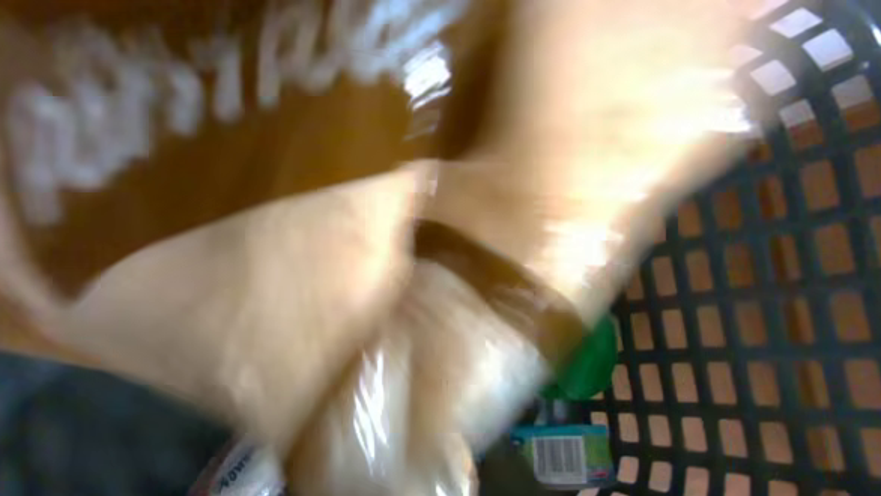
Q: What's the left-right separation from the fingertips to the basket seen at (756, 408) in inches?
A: right by 7.2 inches
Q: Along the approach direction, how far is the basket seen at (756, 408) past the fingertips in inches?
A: 5.7 inches
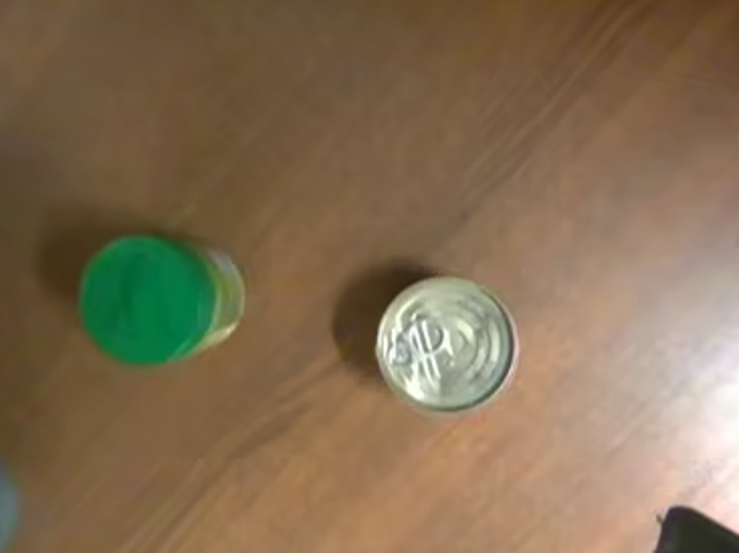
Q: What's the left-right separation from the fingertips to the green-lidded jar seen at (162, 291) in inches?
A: left by 3.2 inches
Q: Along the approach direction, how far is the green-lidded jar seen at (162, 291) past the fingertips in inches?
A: 9.0 inches
